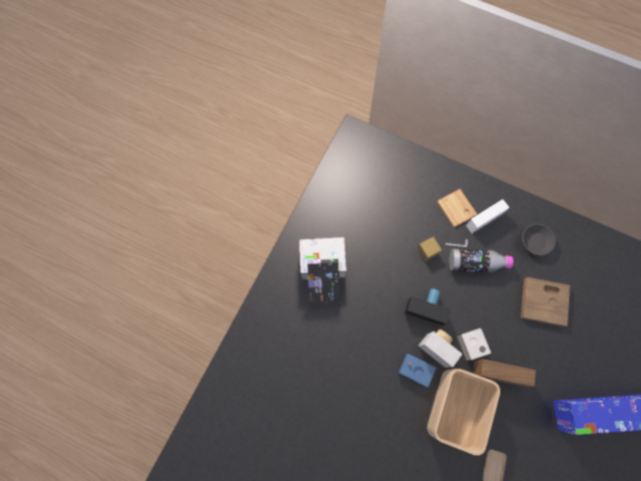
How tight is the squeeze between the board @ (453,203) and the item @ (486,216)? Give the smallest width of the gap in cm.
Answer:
0.9
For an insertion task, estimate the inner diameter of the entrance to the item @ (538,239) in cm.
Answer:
8.2
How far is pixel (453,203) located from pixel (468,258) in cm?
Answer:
17.1
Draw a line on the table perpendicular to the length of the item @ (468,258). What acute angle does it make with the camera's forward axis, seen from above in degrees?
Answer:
3
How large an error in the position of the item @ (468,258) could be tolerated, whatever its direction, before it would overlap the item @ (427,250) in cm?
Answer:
2.8
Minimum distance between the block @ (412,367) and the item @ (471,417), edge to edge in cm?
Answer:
2.5
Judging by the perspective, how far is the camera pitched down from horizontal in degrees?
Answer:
74
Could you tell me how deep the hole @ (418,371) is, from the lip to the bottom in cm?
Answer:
0.7
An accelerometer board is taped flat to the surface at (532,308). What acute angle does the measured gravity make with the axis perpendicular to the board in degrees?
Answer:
0
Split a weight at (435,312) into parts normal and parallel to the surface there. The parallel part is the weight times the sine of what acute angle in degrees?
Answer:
1
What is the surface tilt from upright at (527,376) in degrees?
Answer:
90
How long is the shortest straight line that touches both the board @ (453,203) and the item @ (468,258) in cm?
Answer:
7.1
